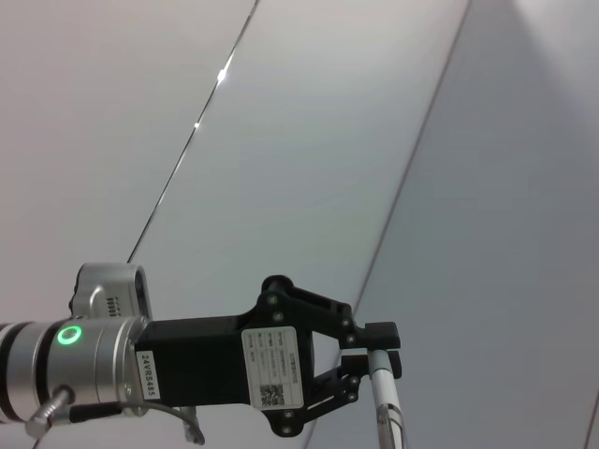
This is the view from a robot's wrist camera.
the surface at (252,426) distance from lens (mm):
830
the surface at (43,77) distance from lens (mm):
744
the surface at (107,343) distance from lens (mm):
270
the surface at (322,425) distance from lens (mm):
856
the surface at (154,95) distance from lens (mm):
812
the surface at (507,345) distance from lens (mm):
670
